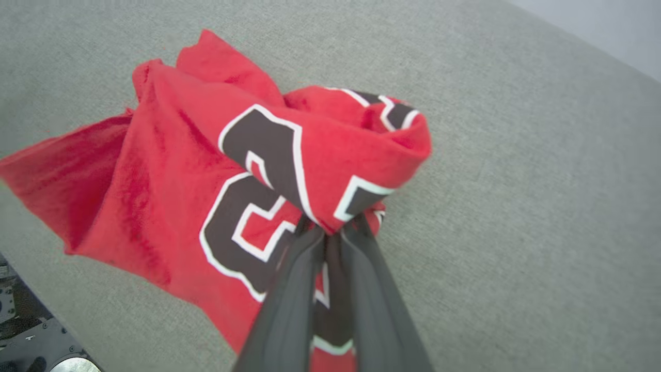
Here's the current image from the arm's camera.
farther from camera (the point at 506,219 vs the point at 425,105) - the point at 425,105
the point at 488,153 depth estimate - 0.190 m
camera range to the point at 606,225 - 0.177 m
